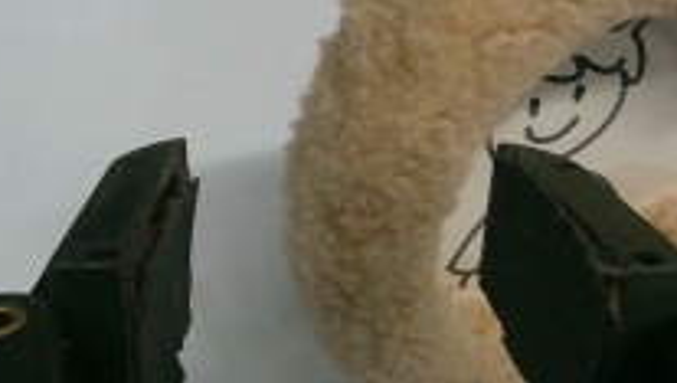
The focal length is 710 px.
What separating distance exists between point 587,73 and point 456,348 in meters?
0.062

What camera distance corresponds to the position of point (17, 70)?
0.243 m

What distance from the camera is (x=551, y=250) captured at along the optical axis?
0.088 meters

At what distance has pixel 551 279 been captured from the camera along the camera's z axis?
87 millimetres

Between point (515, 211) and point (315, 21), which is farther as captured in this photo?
point (315, 21)

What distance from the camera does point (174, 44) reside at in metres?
0.263

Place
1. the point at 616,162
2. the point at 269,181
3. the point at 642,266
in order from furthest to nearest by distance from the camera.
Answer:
the point at 269,181 → the point at 616,162 → the point at 642,266

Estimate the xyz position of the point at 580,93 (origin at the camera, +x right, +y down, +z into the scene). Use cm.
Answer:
(4.7, -1.9, 14.4)

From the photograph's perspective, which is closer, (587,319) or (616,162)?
(587,319)

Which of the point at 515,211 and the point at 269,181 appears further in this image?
the point at 269,181

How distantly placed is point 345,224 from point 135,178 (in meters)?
0.046

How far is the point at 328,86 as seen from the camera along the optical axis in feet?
0.400

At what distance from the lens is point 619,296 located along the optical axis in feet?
0.249

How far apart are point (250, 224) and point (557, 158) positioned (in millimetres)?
129

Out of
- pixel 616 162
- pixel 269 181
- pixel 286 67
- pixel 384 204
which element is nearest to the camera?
pixel 384 204

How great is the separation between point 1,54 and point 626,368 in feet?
0.779

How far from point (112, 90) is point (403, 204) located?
0.155m

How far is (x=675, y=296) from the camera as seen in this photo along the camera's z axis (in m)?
0.076

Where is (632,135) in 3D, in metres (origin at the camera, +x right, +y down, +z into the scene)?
(0.061, -0.012, 0.154)

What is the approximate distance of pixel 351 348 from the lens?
14.3cm

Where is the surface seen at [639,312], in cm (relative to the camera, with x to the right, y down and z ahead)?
(3.1, 1.2, 7.6)

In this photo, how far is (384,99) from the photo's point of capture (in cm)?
11.7
